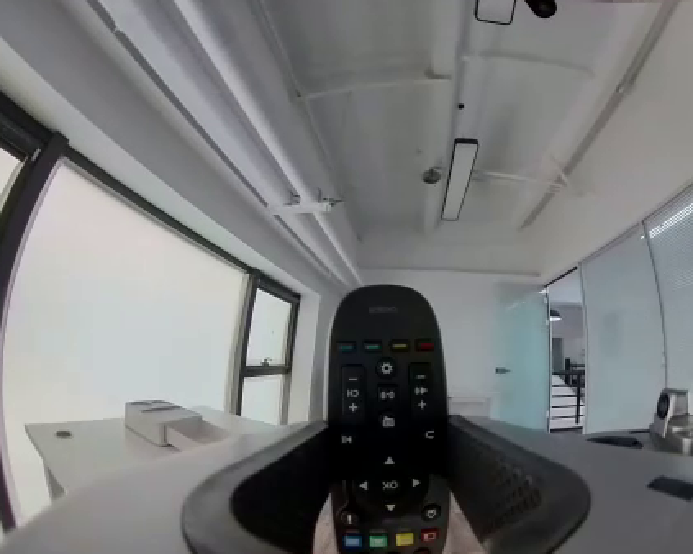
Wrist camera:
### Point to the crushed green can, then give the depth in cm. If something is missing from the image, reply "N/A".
N/A

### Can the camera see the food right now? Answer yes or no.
No

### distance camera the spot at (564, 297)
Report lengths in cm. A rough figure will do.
277 centimeters

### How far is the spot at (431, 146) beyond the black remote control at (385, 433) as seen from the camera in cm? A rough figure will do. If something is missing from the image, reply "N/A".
224 centimeters

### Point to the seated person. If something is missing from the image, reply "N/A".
N/A

